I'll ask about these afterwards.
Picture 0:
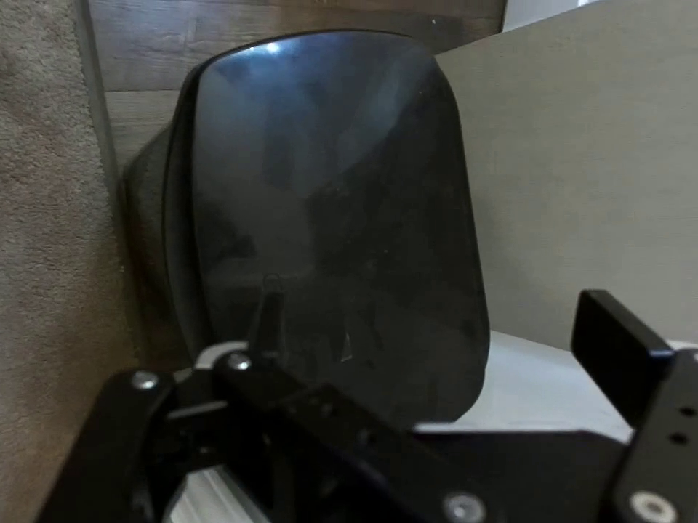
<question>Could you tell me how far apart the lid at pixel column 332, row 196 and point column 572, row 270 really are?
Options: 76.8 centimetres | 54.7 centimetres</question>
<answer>54.7 centimetres</answer>
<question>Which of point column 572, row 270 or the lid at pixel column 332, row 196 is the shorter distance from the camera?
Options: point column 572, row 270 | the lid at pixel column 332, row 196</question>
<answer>the lid at pixel column 332, row 196</answer>
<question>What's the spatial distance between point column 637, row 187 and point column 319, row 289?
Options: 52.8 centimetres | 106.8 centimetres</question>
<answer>52.8 centimetres</answer>
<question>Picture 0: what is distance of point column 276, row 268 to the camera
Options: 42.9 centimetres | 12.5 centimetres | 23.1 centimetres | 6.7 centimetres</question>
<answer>42.9 centimetres</answer>
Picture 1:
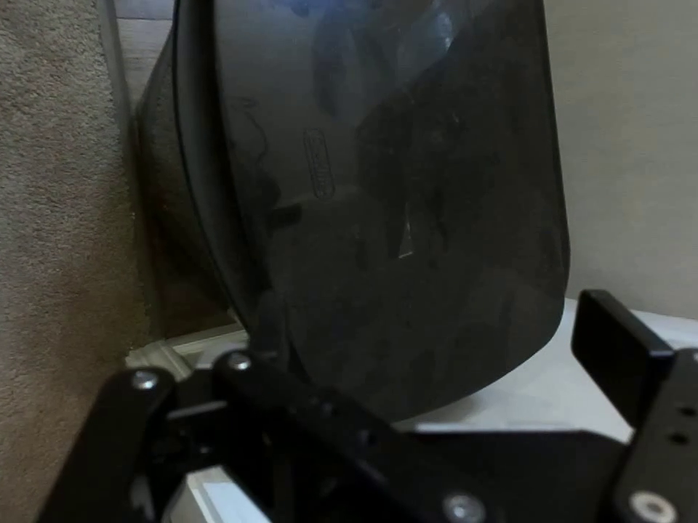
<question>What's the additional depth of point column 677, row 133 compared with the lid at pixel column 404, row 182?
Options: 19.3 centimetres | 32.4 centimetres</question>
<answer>32.4 centimetres</answer>
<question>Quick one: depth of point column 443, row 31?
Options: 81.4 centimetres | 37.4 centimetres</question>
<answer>37.4 centimetres</answer>
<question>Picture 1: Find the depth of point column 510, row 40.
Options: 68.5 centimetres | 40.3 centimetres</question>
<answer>40.3 centimetres</answer>
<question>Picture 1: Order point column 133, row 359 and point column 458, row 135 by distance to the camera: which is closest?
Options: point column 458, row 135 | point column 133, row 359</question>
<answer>point column 458, row 135</answer>
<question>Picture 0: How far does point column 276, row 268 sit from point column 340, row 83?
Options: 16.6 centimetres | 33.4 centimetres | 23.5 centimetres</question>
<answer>16.6 centimetres</answer>
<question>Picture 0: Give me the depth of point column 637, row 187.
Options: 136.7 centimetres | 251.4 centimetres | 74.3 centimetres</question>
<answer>74.3 centimetres</answer>
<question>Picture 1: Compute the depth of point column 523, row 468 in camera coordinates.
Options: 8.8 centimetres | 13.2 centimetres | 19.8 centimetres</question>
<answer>8.8 centimetres</answer>
